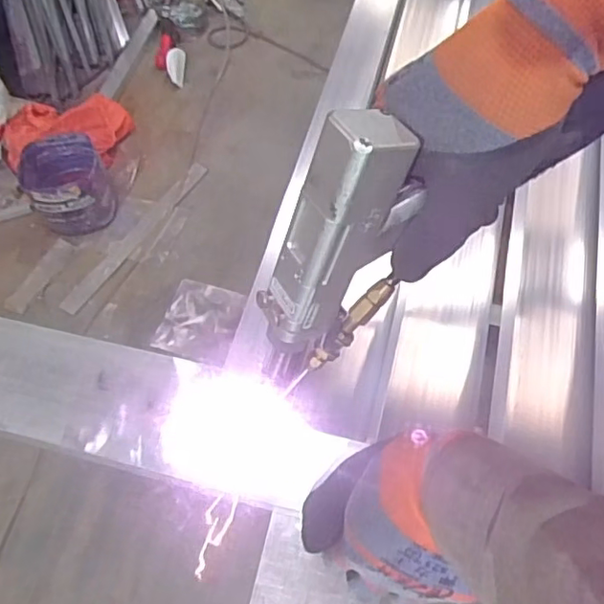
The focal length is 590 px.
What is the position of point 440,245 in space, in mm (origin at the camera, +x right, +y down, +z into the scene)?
(75, -31, 319)

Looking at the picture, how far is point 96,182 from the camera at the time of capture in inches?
57.25

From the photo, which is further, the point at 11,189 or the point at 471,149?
the point at 11,189

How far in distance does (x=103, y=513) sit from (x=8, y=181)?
0.938 metres

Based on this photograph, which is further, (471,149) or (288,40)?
(288,40)

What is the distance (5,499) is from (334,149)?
47.80 inches

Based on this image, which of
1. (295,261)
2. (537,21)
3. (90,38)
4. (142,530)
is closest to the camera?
(537,21)

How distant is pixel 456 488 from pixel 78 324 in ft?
4.144

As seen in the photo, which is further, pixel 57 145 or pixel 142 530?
pixel 57 145

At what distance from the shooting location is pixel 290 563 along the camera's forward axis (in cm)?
48.1

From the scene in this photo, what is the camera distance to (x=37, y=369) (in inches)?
21.09

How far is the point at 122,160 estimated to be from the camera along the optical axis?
165.0 cm

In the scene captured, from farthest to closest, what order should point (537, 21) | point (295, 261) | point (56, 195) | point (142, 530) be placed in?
1. point (56, 195)
2. point (142, 530)
3. point (295, 261)
4. point (537, 21)

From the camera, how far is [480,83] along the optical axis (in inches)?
10.61

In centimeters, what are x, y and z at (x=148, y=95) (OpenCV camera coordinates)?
(-45.1, -60.9, 174.5)

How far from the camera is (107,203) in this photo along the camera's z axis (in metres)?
1.540

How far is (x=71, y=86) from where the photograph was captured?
181.6 cm

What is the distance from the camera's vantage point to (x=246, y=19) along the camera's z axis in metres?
1.957

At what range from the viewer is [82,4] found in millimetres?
1794

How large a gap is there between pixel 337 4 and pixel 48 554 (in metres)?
1.821

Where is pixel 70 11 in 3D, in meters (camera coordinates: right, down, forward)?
(-0.684, -0.860, 1.752)

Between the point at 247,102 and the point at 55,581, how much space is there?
53.36 inches

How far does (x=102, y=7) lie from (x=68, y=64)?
9.30 inches
